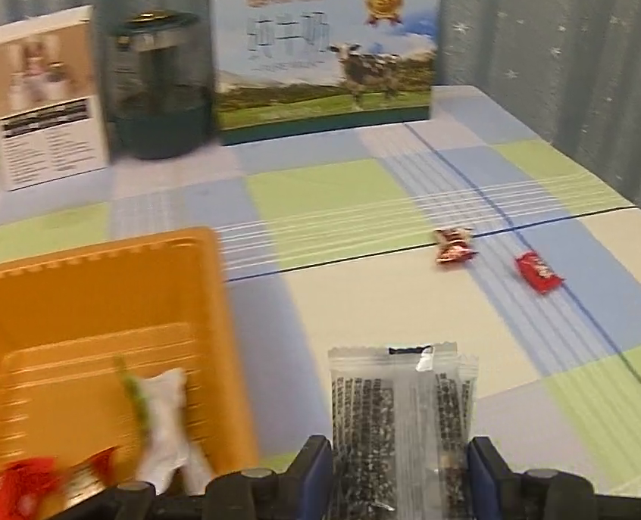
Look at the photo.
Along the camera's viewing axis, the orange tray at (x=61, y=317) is 39.7cm out.
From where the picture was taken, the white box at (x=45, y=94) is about 57.5cm away.
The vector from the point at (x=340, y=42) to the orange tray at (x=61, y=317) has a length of 44.2cm.
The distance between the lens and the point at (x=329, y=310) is 43.0cm.
